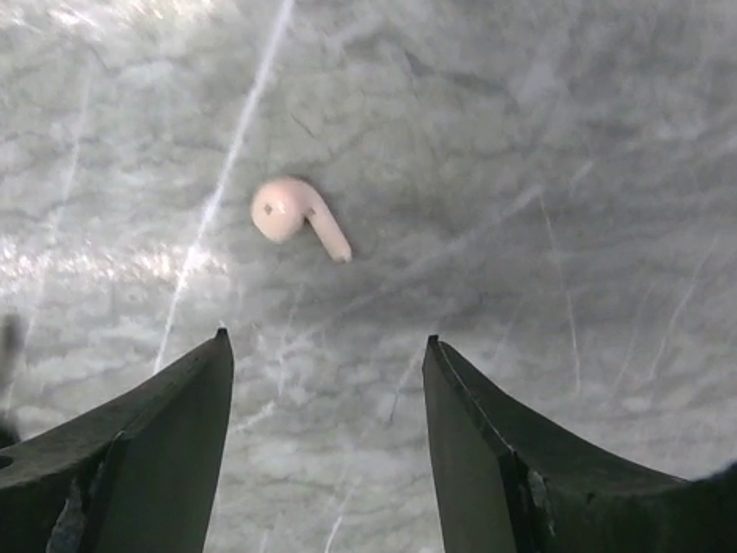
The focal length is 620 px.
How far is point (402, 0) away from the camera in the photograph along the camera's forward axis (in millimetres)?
159

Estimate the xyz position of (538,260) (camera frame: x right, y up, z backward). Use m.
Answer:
(0.050, 0.005, -0.185)

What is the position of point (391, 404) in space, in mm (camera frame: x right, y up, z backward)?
(7, -42, -200)

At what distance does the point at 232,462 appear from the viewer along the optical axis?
0.205m

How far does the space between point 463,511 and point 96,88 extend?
14.0cm

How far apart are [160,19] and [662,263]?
15.8cm

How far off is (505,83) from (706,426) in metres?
0.133

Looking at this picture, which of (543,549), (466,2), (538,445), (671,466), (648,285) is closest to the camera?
(543,549)

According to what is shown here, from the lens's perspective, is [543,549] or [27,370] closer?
[543,549]

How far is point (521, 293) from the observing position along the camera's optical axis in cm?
18.9

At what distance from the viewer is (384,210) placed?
0.584 ft

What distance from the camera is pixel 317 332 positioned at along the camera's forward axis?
19.0 centimetres

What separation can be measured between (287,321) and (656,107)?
0.398ft

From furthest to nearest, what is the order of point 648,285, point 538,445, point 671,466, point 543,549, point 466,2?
point 671,466 > point 648,285 > point 466,2 > point 538,445 > point 543,549

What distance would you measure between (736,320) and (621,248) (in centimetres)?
4.6

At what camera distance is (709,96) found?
0.561 feet

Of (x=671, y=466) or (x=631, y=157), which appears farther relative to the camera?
(x=671, y=466)

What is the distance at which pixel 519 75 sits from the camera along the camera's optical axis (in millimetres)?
167

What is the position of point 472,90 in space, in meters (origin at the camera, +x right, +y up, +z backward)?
(0.028, 0.050, -0.168)

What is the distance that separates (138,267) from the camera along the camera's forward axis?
18.0 centimetres

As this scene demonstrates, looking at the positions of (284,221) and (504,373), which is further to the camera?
(504,373)

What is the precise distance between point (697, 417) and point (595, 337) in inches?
1.91

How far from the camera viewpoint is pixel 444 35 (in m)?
0.163
